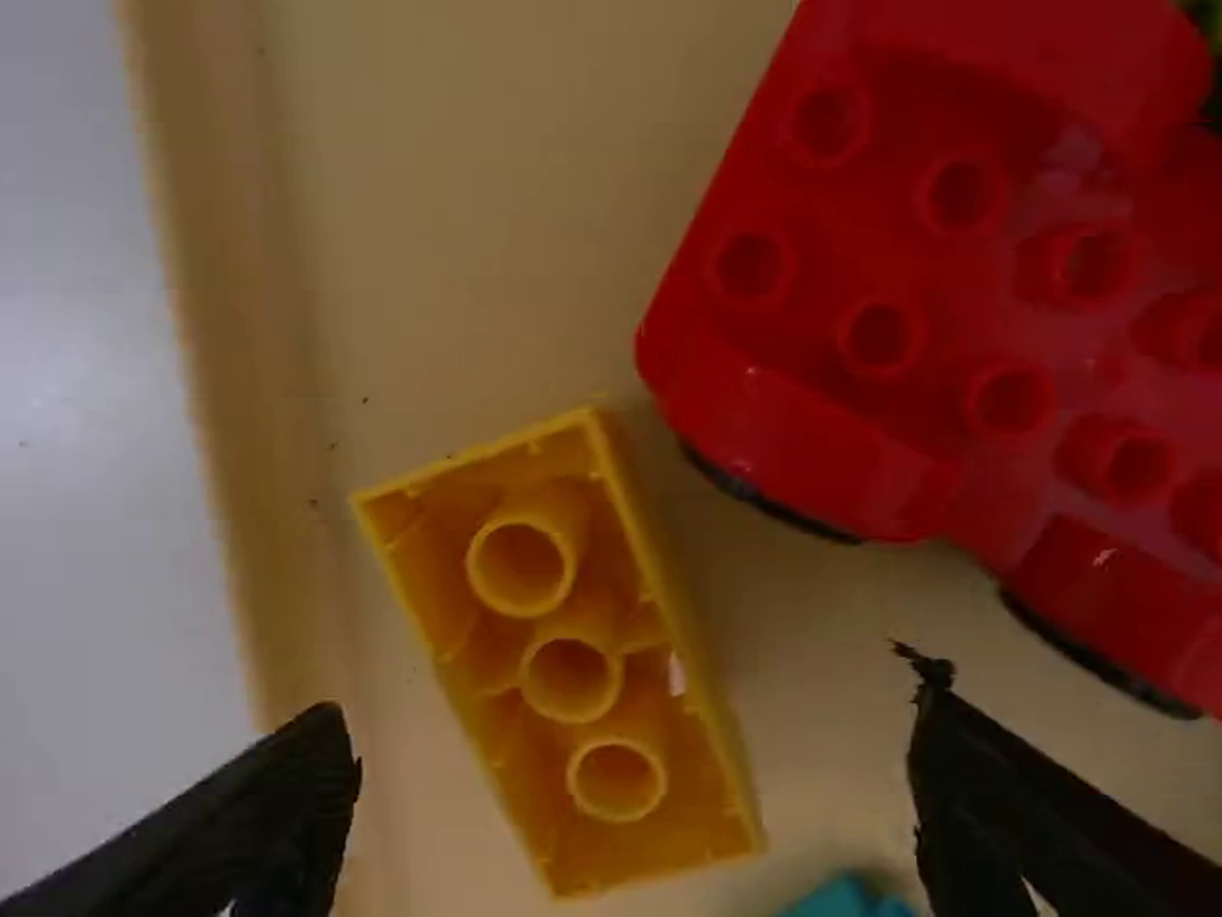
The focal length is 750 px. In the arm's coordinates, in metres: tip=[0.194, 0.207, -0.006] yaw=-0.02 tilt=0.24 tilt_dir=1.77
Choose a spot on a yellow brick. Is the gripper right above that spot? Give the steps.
Yellow brick: pixel (692, 717)
Going straight down, the gripper lands at: (632, 722)
Error right in the picture ≈ 0.008 m
Error up in the picture ≈ -0.001 m
Picture right, in the arm's axes = (cos(yaw), sin(yaw)) = (cos(-0.02), sin(-0.02)) = (1.000, -0.020)
Picture up, in the arm's axes = (-sin(yaw), cos(yaw)) = (0.020, 1.000)
Move = error right × picture right + error up × picture up = 0.008 × (1.000, -0.020) + (-0.001) × (0.020, 1.000) = (0.008, -0.001) m
New position = tip + move = (0.194, 0.207) + (0.008, -0.001) = (0.202, 0.206) m
Length of the move = √(0.008² + (-0.001)²) = 0.008 m
Lined up (within 0.02 m)? 0.008 < 0.02, so yes
